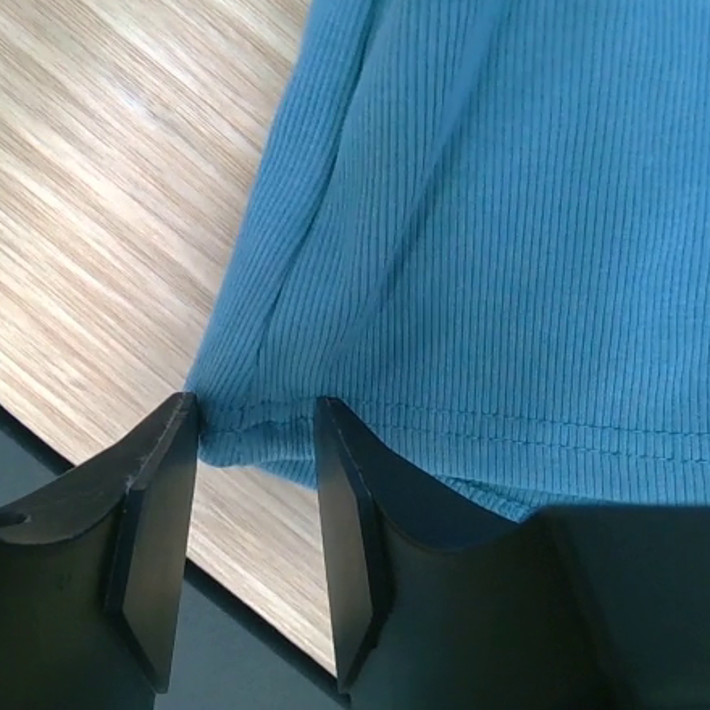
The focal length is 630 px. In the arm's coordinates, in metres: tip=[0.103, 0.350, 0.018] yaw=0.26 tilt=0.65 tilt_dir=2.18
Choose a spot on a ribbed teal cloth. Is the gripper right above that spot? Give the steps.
Ribbed teal cloth: pixel (507, 246)
Going straight down, the gripper lands at: (251, 414)
Error right in the image ≈ 0.053 m
Error up in the image ≈ 0.041 m
Image right, in the arm's axes = (cos(yaw), sin(yaw)) = (cos(0.26), sin(0.26)) = (0.966, 0.257)
Image up, in the arm's axes = (-sin(yaw), cos(yaw)) = (-0.257, 0.966)
Move = error right × image right + error up × image up = 0.053 × (0.966, 0.257) + 0.041 × (-0.257, 0.966) = (0.041, 0.053) m
Target = tip + move = (0.103, 0.350) + (0.041, 0.053) = (0.144, 0.403) m
Length of the move = √(0.041² + 0.053²) = 0.067 m
Lined up (within 0.02 m)? 0.067 ≥ 0.02, so no
